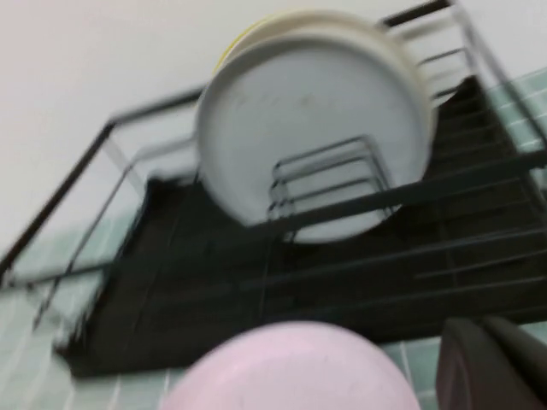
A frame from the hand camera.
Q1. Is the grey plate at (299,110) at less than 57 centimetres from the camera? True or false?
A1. True

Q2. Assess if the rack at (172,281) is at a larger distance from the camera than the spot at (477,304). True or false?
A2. True

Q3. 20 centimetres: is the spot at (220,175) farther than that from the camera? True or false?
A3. True

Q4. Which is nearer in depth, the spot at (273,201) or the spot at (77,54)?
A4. spot at (273,201)

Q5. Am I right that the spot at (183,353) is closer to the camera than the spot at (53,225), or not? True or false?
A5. True

